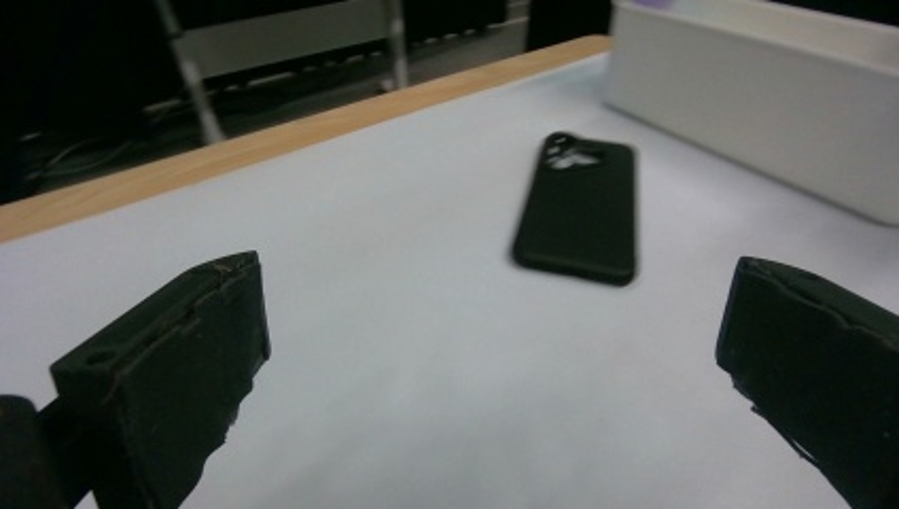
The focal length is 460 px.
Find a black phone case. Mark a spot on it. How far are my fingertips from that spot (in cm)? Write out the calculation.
Where the fingertips would meet: at (488, 285), depth ≈ 11.4 cm
Black phone case: at (577, 208), depth ≈ 31.7 cm
Forward = object depth − fingertip depth = 31.7 − 11.4 = 20.3 cm
Right of the fingertips ≈ 7.9 cm
Down from the fingertips ≈ -3.9 cm
Distance = √(forward² + right² + down²) = √(20.3² + 7.9² + (-3.9)²) = 22.1 cm
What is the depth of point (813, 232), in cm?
31.3
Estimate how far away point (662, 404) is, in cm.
22.0
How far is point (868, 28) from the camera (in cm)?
34.3
